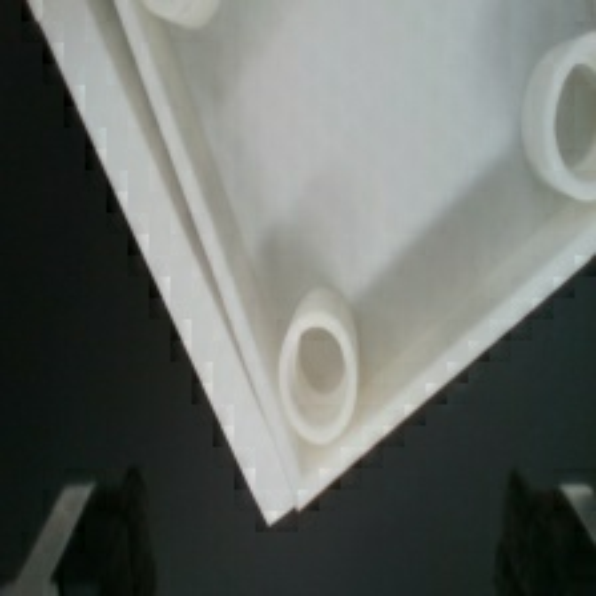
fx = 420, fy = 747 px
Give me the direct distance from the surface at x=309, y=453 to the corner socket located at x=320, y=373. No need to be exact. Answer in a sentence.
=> A string stretched from the surface at x=309, y=453 to the corner socket located at x=320, y=373 would measure 22 mm.
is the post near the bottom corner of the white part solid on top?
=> No, it's hollow, with a round opening in the end.
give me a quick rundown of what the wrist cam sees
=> A white tray-like part with raised edges fills most of the upper view, one corner pointing down toward the camera's bottom edge. Hollow round posts stand up from it, some cut off by the frame. The background is dark, and blurry dark gripper fingers with lighter strips show at the bottom left and right.
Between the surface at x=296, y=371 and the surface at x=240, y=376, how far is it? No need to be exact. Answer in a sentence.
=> distance from the surface at x=240, y=376 to the surface at x=296, y=371 is roughly 34 mm
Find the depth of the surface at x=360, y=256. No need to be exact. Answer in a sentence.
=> The depth of the surface at x=360, y=256 is 191 mm.
